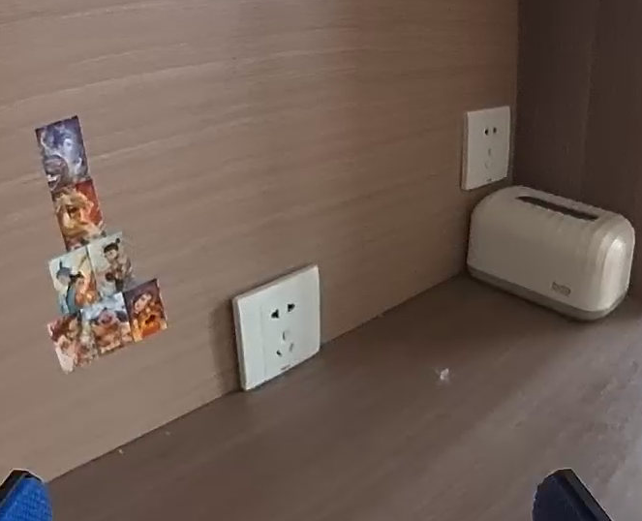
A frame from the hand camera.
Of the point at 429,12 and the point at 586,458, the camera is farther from the point at 429,12.
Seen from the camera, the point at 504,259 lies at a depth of 606 mm.
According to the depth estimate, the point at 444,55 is 537 mm from the camera.
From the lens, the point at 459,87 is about 567 mm away.
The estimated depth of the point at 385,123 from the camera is 507 mm.
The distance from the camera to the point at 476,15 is 556 mm.
